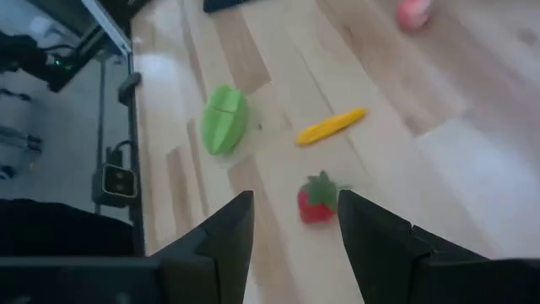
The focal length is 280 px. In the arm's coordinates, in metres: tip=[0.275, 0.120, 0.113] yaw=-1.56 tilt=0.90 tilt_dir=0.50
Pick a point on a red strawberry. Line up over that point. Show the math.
Red strawberry: pixel (317, 203)
Where the gripper would land: (369, 234)
Offset right in the picture ≈ -0.031 m
Offset up in the picture ≈ 0.022 m
Picture right, in the arm's axes = (cos(yaw), sin(yaw)) = (cos(-1.56), sin(-1.56)) = (0.011, -1.000)
Picture up, in the arm's axes = (-sin(yaw), cos(yaw)) = (1.000, 0.011)
Move = offset right × picture right + offset up × picture up = -0.031 × (0.011, -1.000) + 0.022 × (1.000, 0.011) = (0.022, 0.031) m
Target = tip + move = (0.275, 0.120) + (0.022, 0.031) = (0.297, 0.151) m
Distance to move = √(0.022² + 0.031²) = 0.038 m
Already lined up (within 0.02 m)? 0.038 ≥ 0.02, so no
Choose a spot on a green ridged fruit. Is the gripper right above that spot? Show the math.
Green ridged fruit: pixel (223, 118)
Where the gripper would land: (369, 234)
Offset right in the picture ≈ -0.128 m
Offset up in the picture ≈ 0.122 m
Picture right, in the arm's axes = (cos(yaw), sin(yaw)) = (cos(-1.56), sin(-1.56)) = (0.011, -1.000)
Picture up, in the arm's axes = (-sin(yaw), cos(yaw)) = (1.000, 0.011)
Move = offset right × picture right + offset up × picture up = -0.128 × (0.011, -1.000) + 0.122 × (1.000, 0.011) = (0.121, 0.129) m
Target = tip + move = (0.275, 0.120) + (0.121, 0.129) = (0.396, 0.249) m
Distance to move = √(0.121² + 0.129²) = 0.177 m
Lined up (within 0.02 m)? 0.177 ≥ 0.02, so no
